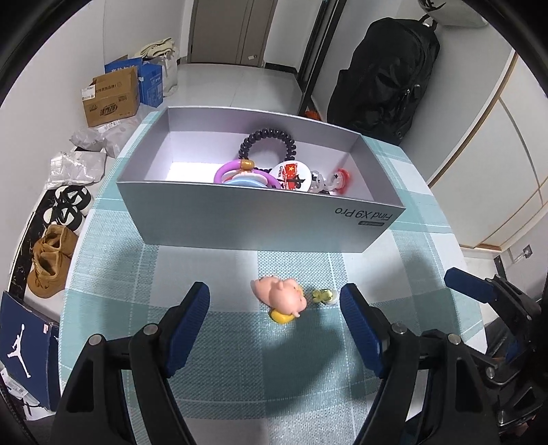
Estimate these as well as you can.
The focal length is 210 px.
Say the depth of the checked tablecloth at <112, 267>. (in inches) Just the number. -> 4.7
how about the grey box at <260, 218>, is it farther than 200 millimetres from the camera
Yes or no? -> No
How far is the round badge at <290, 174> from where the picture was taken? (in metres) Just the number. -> 0.179
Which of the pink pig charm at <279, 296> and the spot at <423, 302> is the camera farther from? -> spot at <423, 302>
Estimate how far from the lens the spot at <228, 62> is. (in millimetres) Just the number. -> 1712
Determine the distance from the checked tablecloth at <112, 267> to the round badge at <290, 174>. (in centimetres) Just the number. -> 16.3
